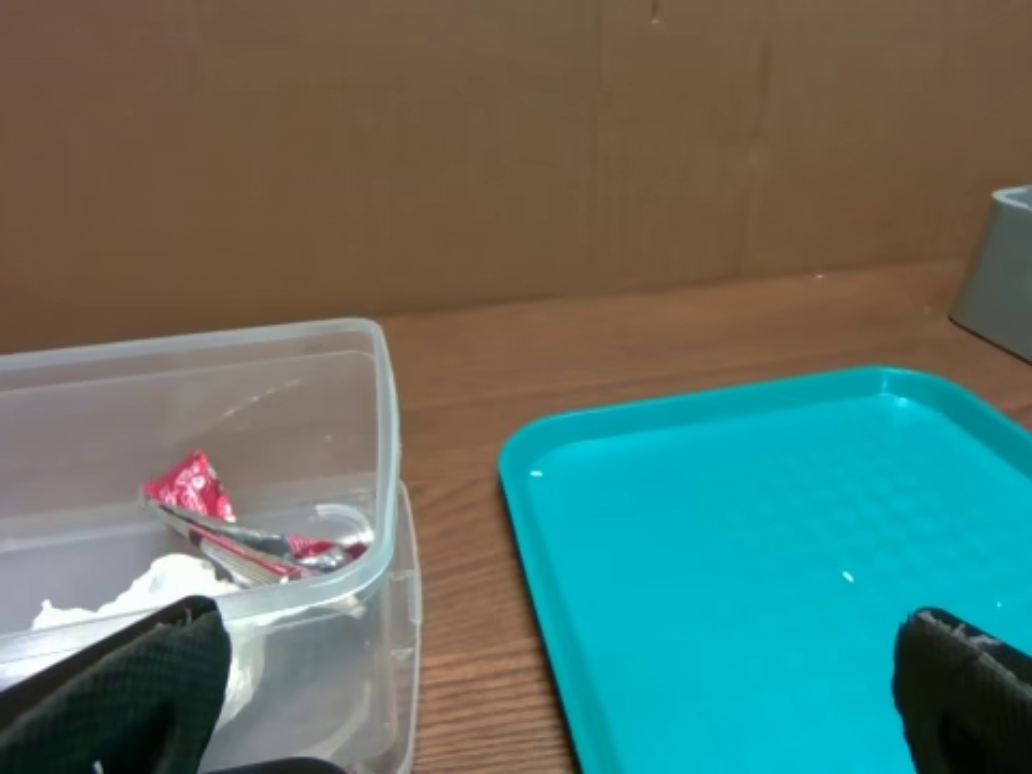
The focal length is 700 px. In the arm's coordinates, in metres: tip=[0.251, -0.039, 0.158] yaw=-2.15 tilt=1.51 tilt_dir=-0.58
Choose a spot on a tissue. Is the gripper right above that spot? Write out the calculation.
Tissue: at (136, 592)
Where the gripper would land: below the picture
Offset right in the picture ≈ -0.175 m
Offset up in the picture ≈ 0.140 m
Picture right, in the arm's axes = (cos(yaw), sin(yaw)) = (cos(-2.15), sin(-2.15)) = (-0.547, -0.837)
Picture up, in the arm's axes = (-sin(yaw), cos(yaw)) = (0.837, -0.547)
Move = offset right × picture right + offset up × picture up = -0.175 × (-0.547, -0.837) + 0.140 × (0.837, -0.547) = (0.213, 0.070) m
Goal = tip + move = (0.251, -0.039) + (0.213, 0.070) = (0.464, 0.031) m
Length of the move = √(0.213² + 0.070²) = 0.224 m
Lined up (within 0.02 m)? 0.224 ≥ 0.02, so no
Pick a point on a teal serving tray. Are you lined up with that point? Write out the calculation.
Teal serving tray: at (846, 517)
Where the gripper would land: below the picture
Offset right in the picture ≈ 0.148 m
Offset up in the picture ≈ 0.218 m
Picture right, in the arm's axes = (cos(yaw), sin(yaw)) = (cos(-2.15), sin(-2.15)) = (-0.547, -0.837)
Picture up, in the arm's axes = (-sin(yaw), cos(yaw)) = (0.837, -0.547)
Move = offset right × picture right + offset up × picture up = 0.148 × (-0.547, -0.837) + 0.218 × (0.837, -0.547) = (0.102, -0.243) m
Goal = tip + move = (0.251, -0.039) + (0.102, -0.243) = (0.353, -0.282) m
Length of the move = √(0.102² + (-0.243)²) = 0.264 m
Lined up (within 0.02 m)? 0.264 ≥ 0.02, so no
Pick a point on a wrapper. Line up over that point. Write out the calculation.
Wrapper: at (198, 493)
Where the gripper would land: below the picture
Offset right in the picture ≈ -0.172 m
Offset up in the picture ≈ 0.196 m
Picture right, in the arm's axes = (cos(yaw), sin(yaw)) = (cos(-2.15), sin(-2.15)) = (-0.547, -0.837)
Picture up, in the arm's axes = (-sin(yaw), cos(yaw)) = (0.837, -0.547)
Move = offset right × picture right + offset up × picture up = -0.172 × (-0.547, -0.837) + 0.196 × (0.837, -0.547) = (0.258, 0.037) m
Goal = tip + move = (0.251, -0.039) + (0.258, 0.037) = (0.509, -0.002) m
Length of the move = √(0.258² + 0.037²) = 0.261 m
Already lined up (within 0.02 m)? 0.261 ≥ 0.02, so no
